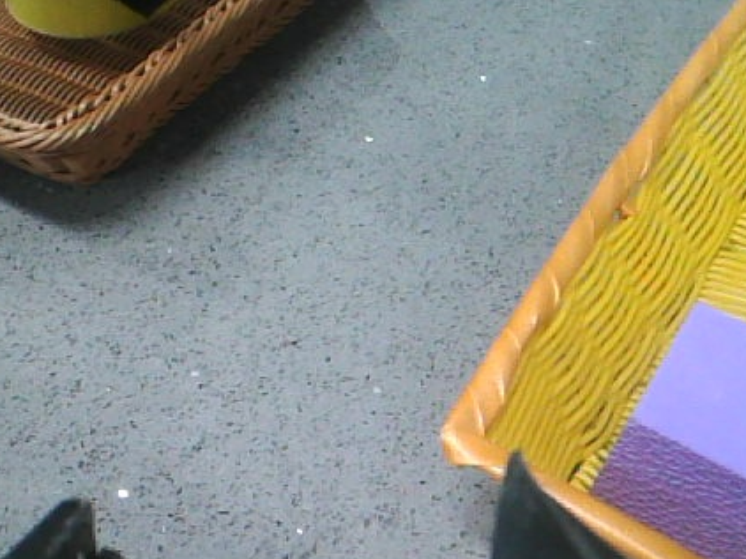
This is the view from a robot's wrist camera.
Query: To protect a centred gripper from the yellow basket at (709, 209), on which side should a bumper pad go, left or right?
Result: right
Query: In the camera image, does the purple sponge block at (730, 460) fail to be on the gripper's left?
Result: yes
